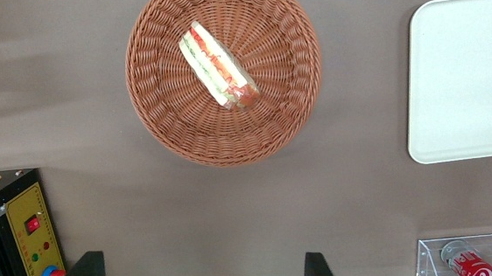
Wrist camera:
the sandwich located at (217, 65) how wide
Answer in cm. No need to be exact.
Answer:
5 cm
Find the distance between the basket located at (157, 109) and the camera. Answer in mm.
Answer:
552 mm
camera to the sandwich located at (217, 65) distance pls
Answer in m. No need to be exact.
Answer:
0.46 m
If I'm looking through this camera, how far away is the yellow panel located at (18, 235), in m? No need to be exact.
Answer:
0.56 m
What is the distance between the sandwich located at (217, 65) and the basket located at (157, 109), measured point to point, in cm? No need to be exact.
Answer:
15 cm
